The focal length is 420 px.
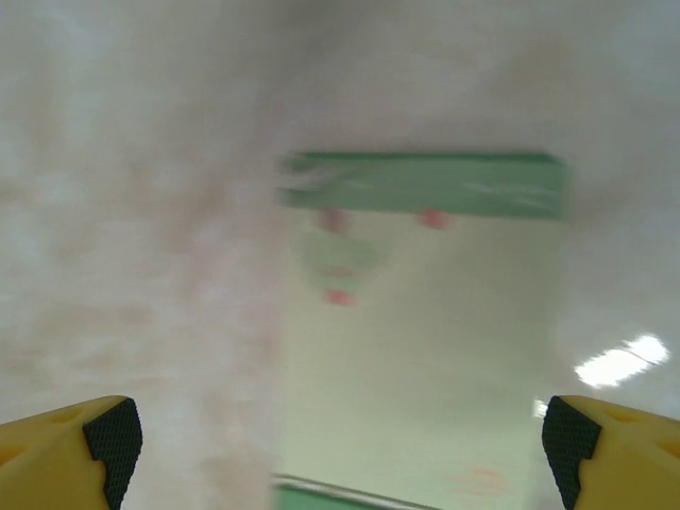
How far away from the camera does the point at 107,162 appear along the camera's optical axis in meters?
0.183

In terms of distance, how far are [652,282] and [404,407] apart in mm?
89

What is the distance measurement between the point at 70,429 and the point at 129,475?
0.96 inches

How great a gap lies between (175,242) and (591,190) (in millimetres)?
158

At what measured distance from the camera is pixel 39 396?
211 millimetres

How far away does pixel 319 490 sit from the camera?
0.156m

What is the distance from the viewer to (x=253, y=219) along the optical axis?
167mm

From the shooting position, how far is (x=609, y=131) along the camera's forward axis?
130mm

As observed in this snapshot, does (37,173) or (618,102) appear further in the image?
(37,173)

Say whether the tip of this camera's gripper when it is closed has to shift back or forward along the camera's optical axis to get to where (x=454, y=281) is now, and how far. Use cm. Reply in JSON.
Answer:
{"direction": "forward", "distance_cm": 4.0}

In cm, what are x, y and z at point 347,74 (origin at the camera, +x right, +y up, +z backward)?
(0.3, 6.7, -15.0)

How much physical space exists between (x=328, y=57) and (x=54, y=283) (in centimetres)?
16.5

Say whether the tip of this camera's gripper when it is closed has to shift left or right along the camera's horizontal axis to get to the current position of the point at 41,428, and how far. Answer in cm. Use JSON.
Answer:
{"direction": "left", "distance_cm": 5.4}

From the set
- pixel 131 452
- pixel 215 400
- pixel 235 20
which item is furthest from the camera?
pixel 215 400

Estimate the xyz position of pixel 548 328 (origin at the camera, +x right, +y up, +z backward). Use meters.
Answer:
(0.064, -0.021, -0.128)

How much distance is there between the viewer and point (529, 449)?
13.3 cm

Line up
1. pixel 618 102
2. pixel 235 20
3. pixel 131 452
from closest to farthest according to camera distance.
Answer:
pixel 131 452 → pixel 618 102 → pixel 235 20

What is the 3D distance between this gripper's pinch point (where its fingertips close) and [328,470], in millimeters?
75

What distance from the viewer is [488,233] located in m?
0.129

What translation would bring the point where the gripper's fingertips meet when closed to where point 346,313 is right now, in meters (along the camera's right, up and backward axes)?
(0.002, 0.016, -0.052)

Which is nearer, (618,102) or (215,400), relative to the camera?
(618,102)

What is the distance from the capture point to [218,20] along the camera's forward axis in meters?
0.161

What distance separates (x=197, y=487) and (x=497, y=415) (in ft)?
0.462

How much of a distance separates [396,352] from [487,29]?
0.365ft

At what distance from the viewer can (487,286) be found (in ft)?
0.430

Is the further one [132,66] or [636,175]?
[132,66]

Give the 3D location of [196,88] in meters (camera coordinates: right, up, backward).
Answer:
(-0.058, 0.069, -0.167)
